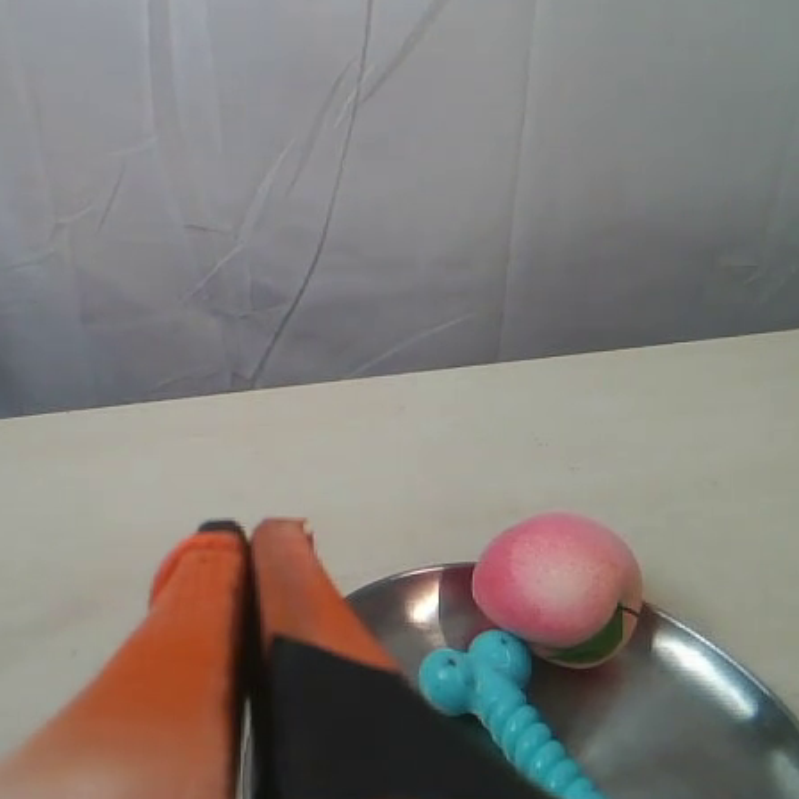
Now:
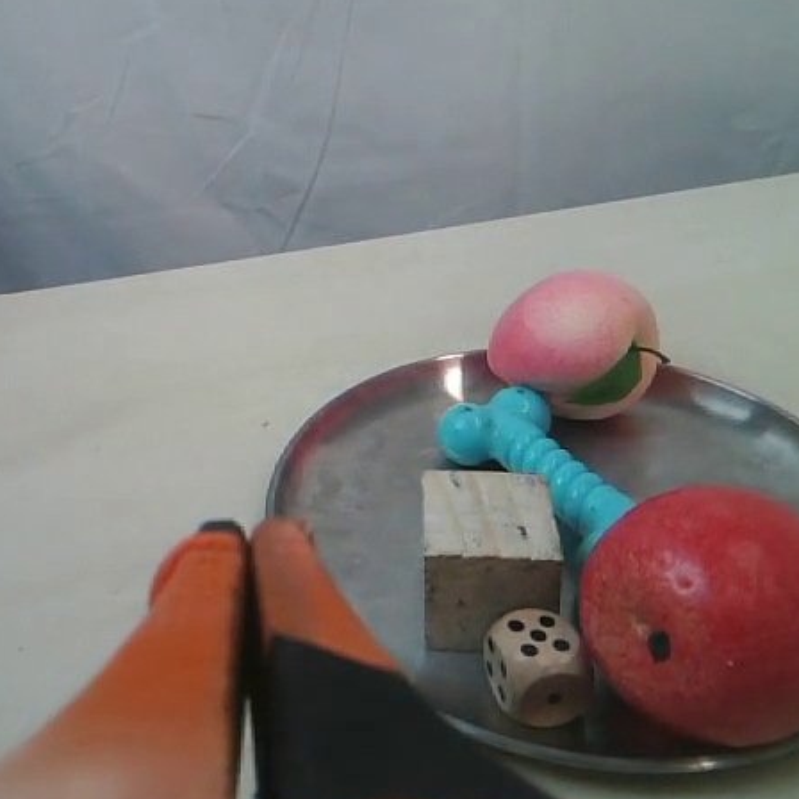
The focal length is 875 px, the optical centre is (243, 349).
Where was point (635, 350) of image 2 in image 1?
[619, 611]
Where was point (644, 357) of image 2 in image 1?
[626, 616]
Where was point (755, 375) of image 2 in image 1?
[731, 610]
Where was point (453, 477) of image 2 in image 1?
hidden
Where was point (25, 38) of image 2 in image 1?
[18, 149]
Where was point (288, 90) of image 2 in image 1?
[282, 206]
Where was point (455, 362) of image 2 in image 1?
[436, 577]
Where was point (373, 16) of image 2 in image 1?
[372, 142]
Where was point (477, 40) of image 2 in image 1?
[474, 168]
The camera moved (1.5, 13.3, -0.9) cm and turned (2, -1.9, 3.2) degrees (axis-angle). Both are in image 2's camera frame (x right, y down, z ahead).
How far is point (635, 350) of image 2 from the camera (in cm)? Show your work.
In image 1: (619, 611)
Lens distortion: small
Corrected for the turn = (619, 611) rotated by (-2, 1.9, -3.2) degrees = (674, 626)
Shift in y = 626 - 350 = 276 px
Pixels from centre = 626 - 349 = 277 px
Depth = (focal length * move down - pixels from centre * move ahead) / shift = (875 * 13.3 - 277 * (-0.9)) / 276 = (11637.5 - (-249.3)) / 276 = 11886.8 / 276 = 43.1 cm
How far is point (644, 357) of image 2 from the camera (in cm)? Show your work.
In image 1: (626, 616)
Lens distortion: small
Corrected for the turn = (626, 616) rotated by (-2, 1.9, -3.2) degrees = (681, 631)
Shift in y = 631 - 357 = 274 px
Pixels from centre = 631 - 349 = 282 px
Depth = (focal length * move down - pixels from centre * move ahead) / shift = (875 * 13.3 - 282 * (-0.9)) / 274 = (11637.5 - (-253.8)) / 274 = 11891.3 / 274 = 43.4 cm
